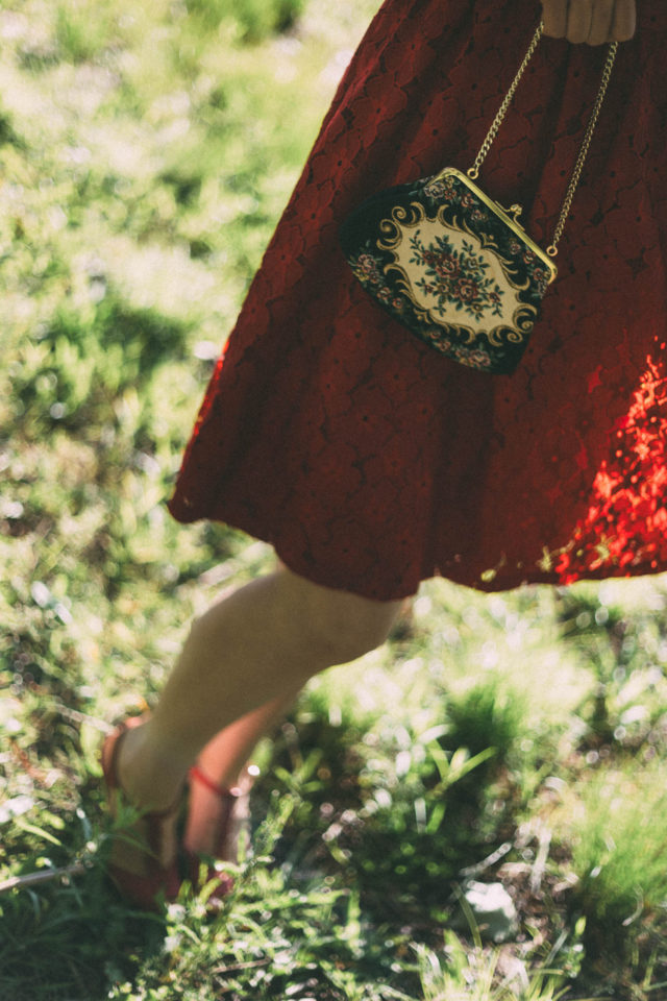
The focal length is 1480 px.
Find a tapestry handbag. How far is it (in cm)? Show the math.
Position in the image: (459, 253)
Edges: (415, 332), (612, 44)
Apparent span = sqrt((612 - 415)^2 + (332 - 44)^2) = 349 px
True span ≈ 30.8 cm
Depth = focal length * true span / apparent span = 1480 * 30.8 / 349 = 130.6 cm
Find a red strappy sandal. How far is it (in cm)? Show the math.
Position in the image: (153, 835)
Edges: (116, 729), (157, 908)
Apparent span = sqrt((157 - 116)^2 + (908 - 729)^2) = 184 px
True span ≈ 20.4 cm
Depth = focal length * true span / apparent span = 1480 * 20.4 / 184 = 164.1 cm
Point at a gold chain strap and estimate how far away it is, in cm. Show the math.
Position in the image: (584, 142)
Edges: (542, 23), (546, 250)
Apparent span = sqrt((546 - 542)^2 + (250 - 23)^2) = 227 px
True span ≈ 19.6 cm
Depth = focal length * true span / apparent span = 1480 * 19.6 / 227 = 127.8 cm
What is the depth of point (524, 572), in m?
1.492
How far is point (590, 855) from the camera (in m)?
1.764
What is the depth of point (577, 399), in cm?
139.0
